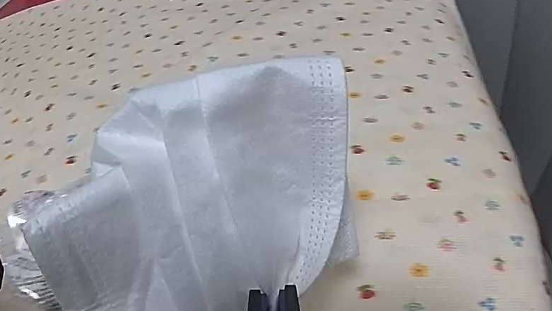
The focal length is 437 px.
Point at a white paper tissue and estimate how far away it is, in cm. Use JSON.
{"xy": [224, 191], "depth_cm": 12.0}
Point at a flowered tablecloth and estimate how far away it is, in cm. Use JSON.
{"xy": [409, 141], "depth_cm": 23.9}
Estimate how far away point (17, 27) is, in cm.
49.0
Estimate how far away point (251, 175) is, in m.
0.12
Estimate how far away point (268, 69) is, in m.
0.12
